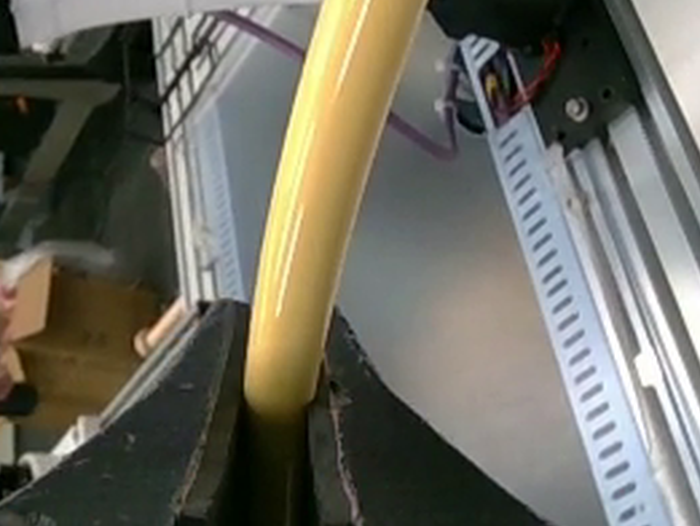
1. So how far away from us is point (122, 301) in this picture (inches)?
Roughly 112.9in.
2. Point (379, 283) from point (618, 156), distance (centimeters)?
Roughly 24.2cm.
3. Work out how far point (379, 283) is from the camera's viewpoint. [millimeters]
Roughly 787mm.
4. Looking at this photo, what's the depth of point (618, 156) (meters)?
Roughly 0.596m.
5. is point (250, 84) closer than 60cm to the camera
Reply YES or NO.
NO.
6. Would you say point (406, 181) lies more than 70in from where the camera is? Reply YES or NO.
NO.
